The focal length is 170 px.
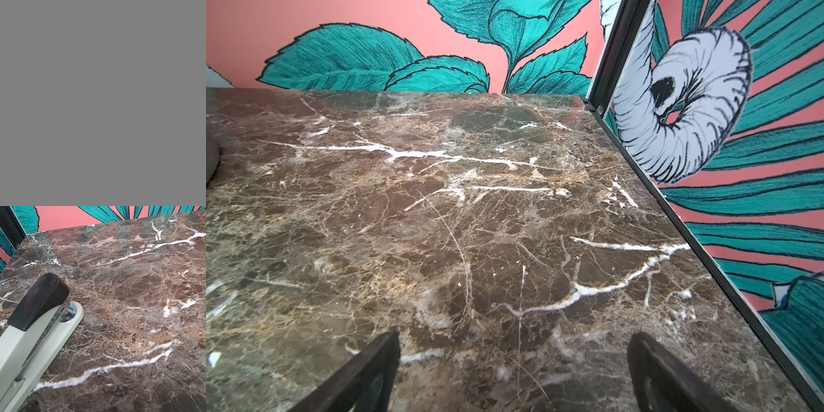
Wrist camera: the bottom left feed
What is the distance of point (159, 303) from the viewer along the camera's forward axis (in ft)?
0.684

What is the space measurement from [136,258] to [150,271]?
3.8 cm

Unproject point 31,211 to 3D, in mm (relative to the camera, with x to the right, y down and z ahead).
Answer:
(-158, -207, 413)

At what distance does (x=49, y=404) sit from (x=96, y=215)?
37.3cm

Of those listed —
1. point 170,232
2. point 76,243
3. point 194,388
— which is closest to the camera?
point 194,388

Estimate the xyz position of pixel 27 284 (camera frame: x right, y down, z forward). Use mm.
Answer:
(-122, -38, 296)

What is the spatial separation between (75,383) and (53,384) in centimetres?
2.4

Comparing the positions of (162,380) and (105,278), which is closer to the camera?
(162,380)

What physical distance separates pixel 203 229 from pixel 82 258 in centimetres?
21.9

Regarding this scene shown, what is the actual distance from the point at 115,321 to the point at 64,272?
137 mm

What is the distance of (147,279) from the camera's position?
239 millimetres

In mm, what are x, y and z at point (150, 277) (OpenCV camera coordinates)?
(71, -43, 240)

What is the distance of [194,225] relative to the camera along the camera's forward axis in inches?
11.66

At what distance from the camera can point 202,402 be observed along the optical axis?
134 mm

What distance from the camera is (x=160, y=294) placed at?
0.710 ft

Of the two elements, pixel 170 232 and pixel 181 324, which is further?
pixel 170 232

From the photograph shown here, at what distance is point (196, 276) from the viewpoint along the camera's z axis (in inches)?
8.71

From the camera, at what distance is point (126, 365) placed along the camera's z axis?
17.1 cm

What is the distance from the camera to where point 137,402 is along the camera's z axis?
14.8 centimetres

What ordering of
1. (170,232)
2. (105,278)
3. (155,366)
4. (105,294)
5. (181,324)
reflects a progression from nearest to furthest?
(155,366) → (181,324) → (105,294) → (105,278) → (170,232)

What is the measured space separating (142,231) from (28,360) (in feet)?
0.916

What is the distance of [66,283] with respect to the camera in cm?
27.4

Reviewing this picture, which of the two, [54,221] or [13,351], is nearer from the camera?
[13,351]
